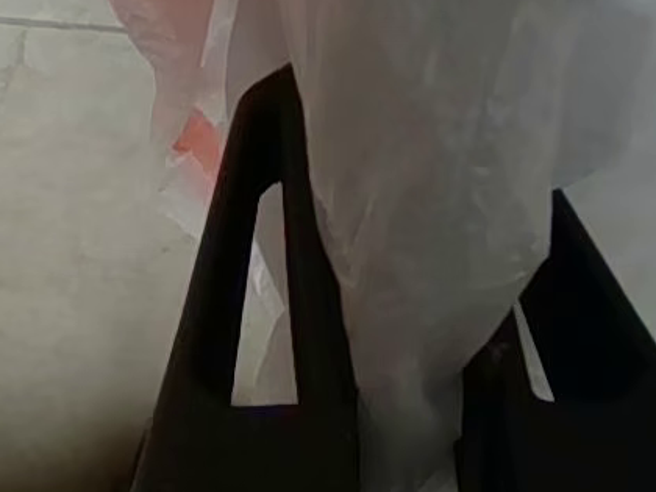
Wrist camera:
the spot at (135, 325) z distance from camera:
489 millimeters
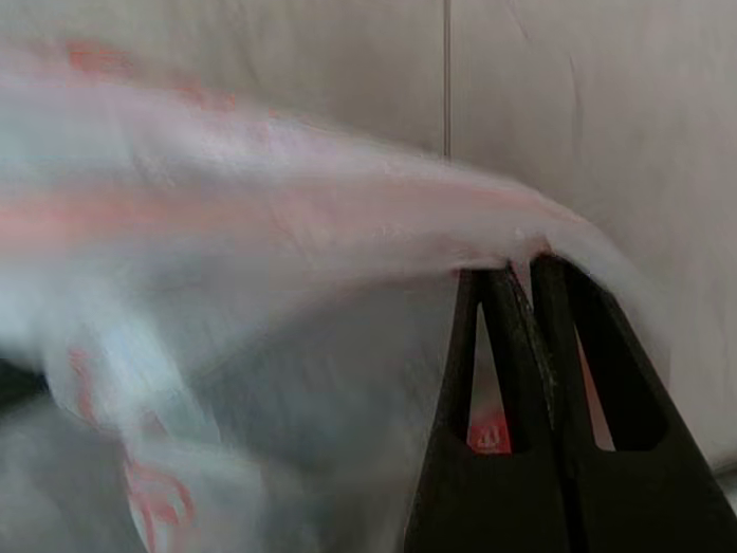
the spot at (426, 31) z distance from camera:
330 millimeters
